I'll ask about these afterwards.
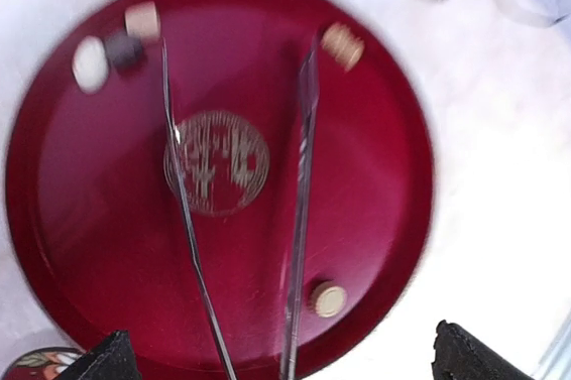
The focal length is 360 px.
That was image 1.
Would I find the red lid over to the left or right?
left
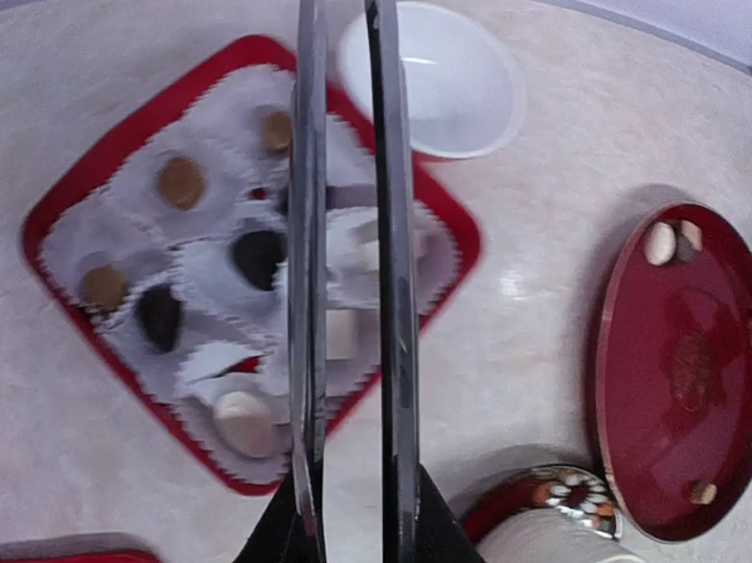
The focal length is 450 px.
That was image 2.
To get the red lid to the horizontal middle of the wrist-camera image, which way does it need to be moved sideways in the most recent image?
left
